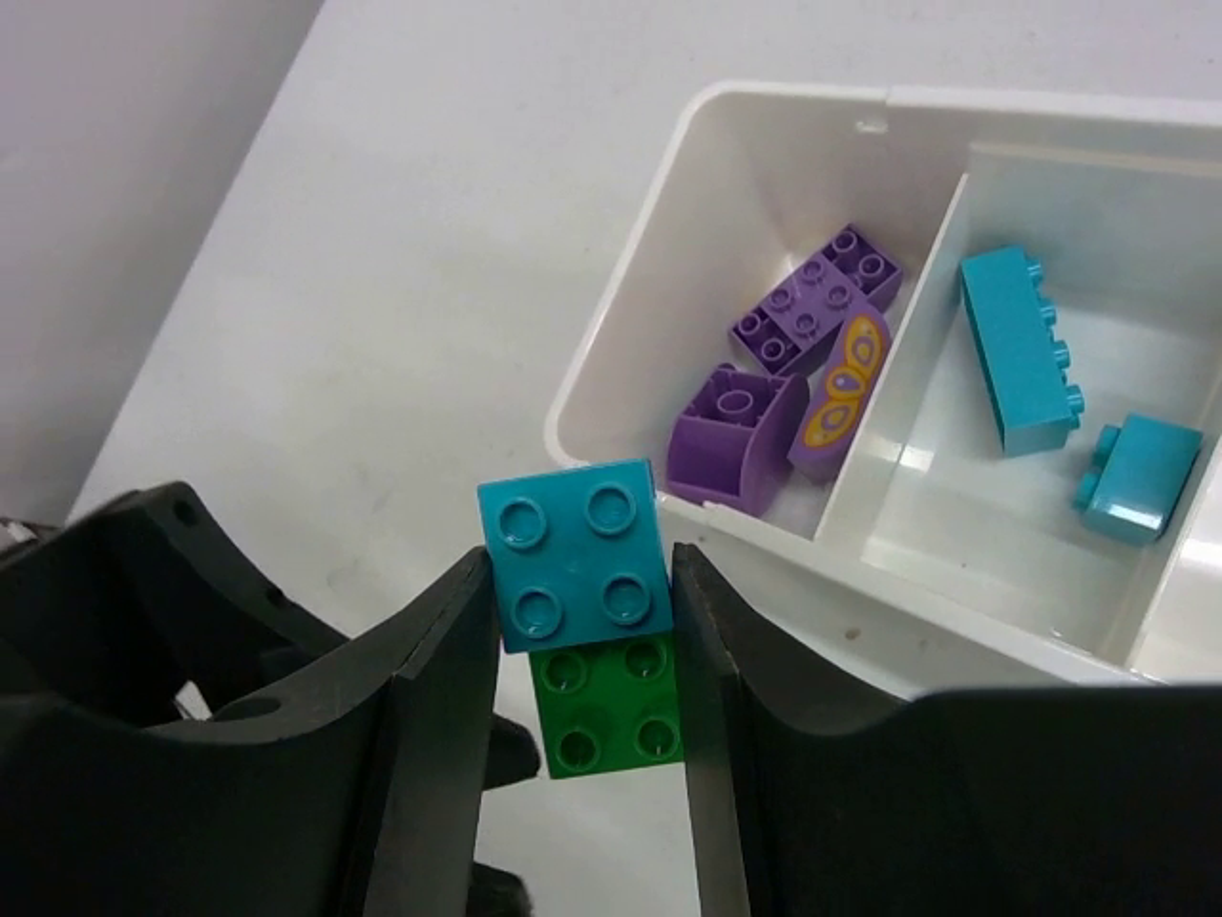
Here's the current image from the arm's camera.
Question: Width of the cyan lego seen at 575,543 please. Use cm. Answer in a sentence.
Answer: The real-world width of the cyan lego seen at 575,543 is close to 3.0 centimeters.

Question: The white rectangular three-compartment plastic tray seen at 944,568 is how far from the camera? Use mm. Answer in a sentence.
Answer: The white rectangular three-compartment plastic tray seen at 944,568 is at a depth of 266 millimeters.

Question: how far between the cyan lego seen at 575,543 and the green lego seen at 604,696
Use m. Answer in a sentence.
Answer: The vector from the cyan lego seen at 575,543 to the green lego seen at 604,696 has a length of 0.033 meters.

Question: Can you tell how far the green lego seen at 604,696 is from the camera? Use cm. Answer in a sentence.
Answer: The distance from the camera to the green lego seen at 604,696 is 14.8 centimeters.

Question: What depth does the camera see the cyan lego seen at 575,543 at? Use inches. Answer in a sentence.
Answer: The cyan lego seen at 575,543 appears at a camera distance of 5.4 inches.

